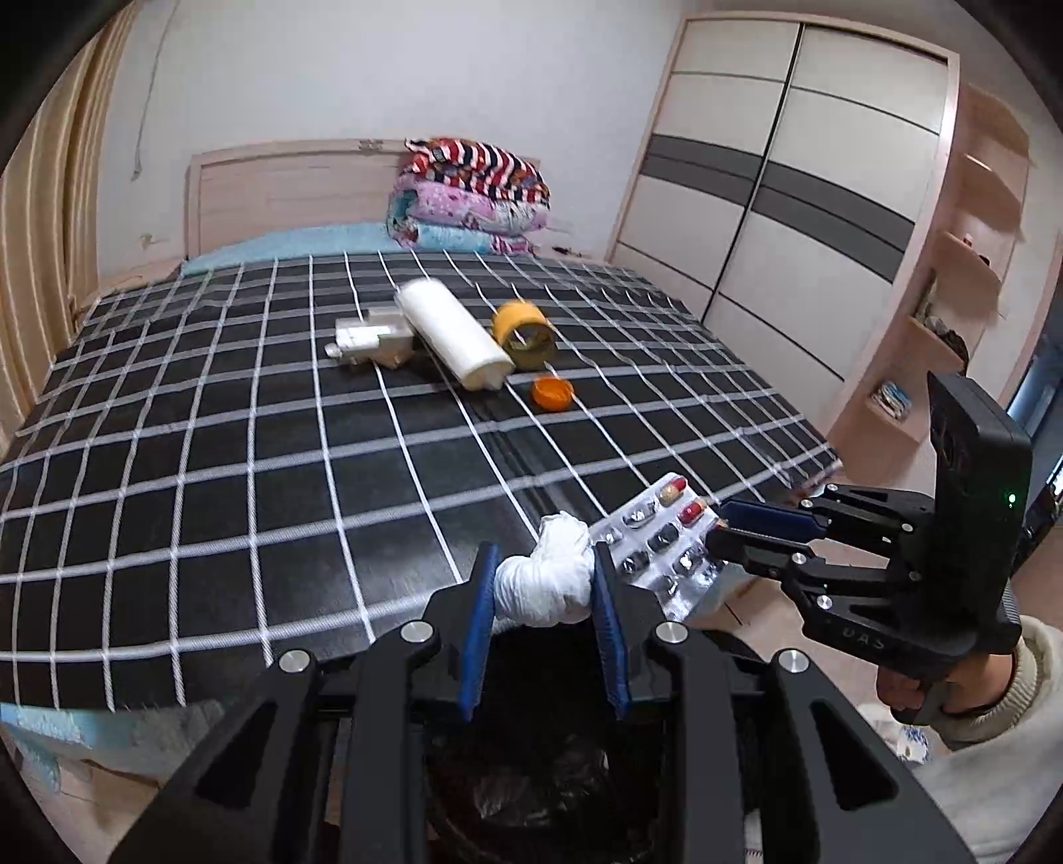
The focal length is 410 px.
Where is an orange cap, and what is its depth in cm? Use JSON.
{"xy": [551, 394], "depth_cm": 30.4}
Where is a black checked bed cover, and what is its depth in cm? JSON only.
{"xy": [216, 496], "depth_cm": 16.8}
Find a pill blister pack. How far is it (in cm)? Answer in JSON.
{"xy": [655, 535], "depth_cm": 18.9}
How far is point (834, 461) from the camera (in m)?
0.386
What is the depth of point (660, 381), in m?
0.391
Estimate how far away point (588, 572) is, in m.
0.117
